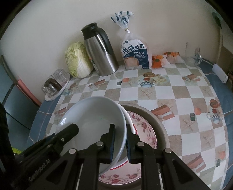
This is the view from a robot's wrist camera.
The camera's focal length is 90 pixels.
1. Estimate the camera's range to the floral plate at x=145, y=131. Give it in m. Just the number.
0.198
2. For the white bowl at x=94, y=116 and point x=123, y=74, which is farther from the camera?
point x=123, y=74
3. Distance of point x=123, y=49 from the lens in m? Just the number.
0.333
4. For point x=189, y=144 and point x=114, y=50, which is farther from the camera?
point x=114, y=50
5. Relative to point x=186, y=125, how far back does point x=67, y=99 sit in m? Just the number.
0.233
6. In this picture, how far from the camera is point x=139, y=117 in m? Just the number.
0.209
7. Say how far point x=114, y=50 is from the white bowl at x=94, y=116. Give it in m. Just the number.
0.445
